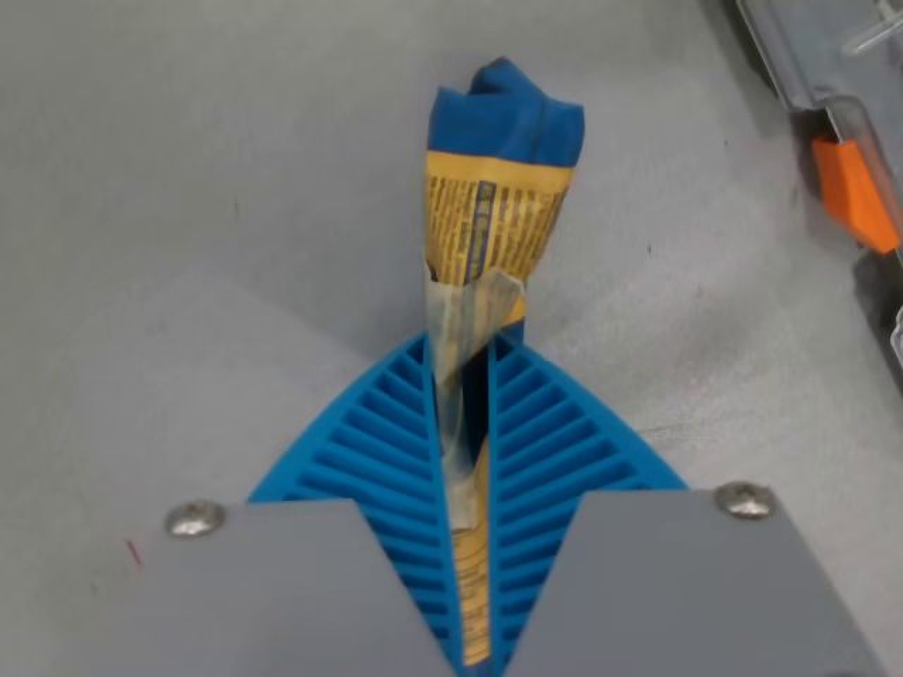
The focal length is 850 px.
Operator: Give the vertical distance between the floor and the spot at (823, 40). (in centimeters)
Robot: 1.6 cm
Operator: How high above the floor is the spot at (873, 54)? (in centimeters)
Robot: 1.7 cm
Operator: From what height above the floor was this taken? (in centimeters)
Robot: 19.6 cm
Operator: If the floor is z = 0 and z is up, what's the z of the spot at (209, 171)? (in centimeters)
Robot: 0.0 cm
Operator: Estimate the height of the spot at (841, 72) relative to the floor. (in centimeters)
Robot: 1.7 cm
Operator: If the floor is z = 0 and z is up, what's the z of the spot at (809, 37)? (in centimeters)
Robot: 1.5 cm
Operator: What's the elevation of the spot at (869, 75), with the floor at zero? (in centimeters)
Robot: 1.8 cm
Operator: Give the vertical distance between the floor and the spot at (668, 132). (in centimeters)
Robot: 0.0 cm
